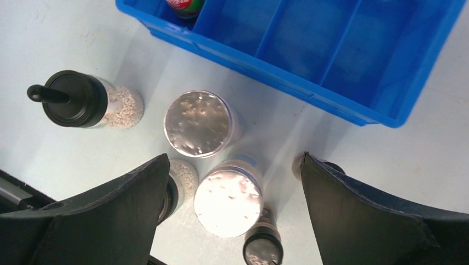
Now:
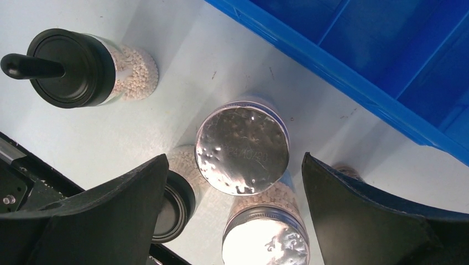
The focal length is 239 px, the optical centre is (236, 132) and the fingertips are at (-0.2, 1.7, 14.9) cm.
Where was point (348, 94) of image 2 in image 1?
[294, 95]
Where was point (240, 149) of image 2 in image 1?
[195, 120]
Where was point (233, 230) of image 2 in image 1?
[201, 185]
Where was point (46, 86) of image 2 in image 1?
[54, 110]
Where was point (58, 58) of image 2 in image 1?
[66, 90]
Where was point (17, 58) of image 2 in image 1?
[38, 87]
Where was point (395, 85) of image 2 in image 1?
[321, 78]
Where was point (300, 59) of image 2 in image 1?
[251, 75]
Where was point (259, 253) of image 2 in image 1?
[218, 193]
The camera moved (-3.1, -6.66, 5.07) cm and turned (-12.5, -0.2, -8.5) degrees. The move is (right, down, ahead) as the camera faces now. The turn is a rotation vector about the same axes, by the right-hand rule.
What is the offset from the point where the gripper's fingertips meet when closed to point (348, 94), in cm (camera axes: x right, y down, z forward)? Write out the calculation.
Match in image 1: (294, 95)
Lens distortion: small
Without the rotation = (294, 95) rotated by (12.5, 0.2, 8.5) degrees = (307, 49)
Disparity in y = 49 - 94 = -45 px
Pixels from centre = 49 - 132 = -83 px
Depth = (focal length · move down - pixels from centre · move ahead) / disparity = (239 · (-6.66) - (-83) · 5.07) / (-45) = (-1591.74 - (-420.81)) / (-45) = -1170.93 / (-45) = 26.0 cm
Right of the camera = (x - centre x) · depth / focal length = (348 - 236) · 26.0 / 239 = 12.2 cm
Down from the camera = (y - centre y) · depth / focal length = (94 - 132) · 26.0 / 239 = -4.1 cm
Offset = (right, down, depth) - fingertips = (12.2, -4.1, 26.0) - (-0.2, 1.7, 14.9) = (12.4, -5.8, 11.1) cm
Would closing now pinch that exact spot? no
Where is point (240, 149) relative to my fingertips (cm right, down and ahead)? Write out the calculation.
Match in image 1: (195, 120)
Lens distortion: small
Without the rotation = (195, 120) rotated by (12.5, 0.2, 8.5) degrees = (201, 60)
Disparity in y = 60 - 149 = -89 px
Pixels from centre = 60 - 132 = -72 px
Depth = (focal length · move down - pixels from centre · move ahead) / disparity = (239 · (-6.66) - (-72) · 5.07) / (-89) = (-1591.74 - (-365.04)) / (-89) = -1226.7 / (-89) = 13.8 cm
Right of the camera = (x - centre x) · depth / focal length = (240 - 236) · 13.8 / 239 = 0.2 cm
Down from the camera = (y - centre y) · depth / focal length = (149 - 132) · 13.8 / 239 = 1.0 cm
Offset = (right, down, depth) - fingertips = (0.2, 1.0, 13.8) - (-0.2, 1.7, 14.9) = (0.4, -0.7, -1.1) cm
Would closing now pinch that exact spot? maybe
